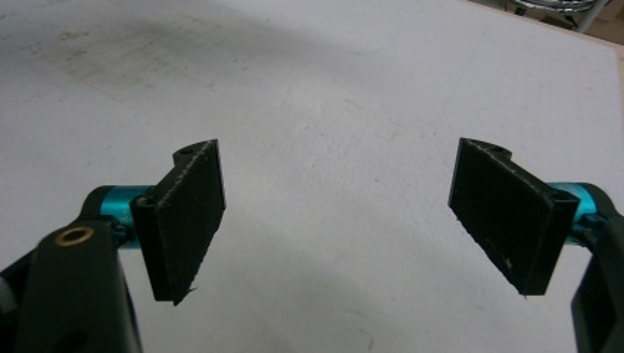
Check whether the distance from the camera to the point at x=558, y=336 exceeds 7.6 in. (Y/N)
N
What's the z-distance of the point at x=175, y=247 from the camera?
3.1 in
Need depth of the point at x=434, y=97 from the camera.
9.6 in
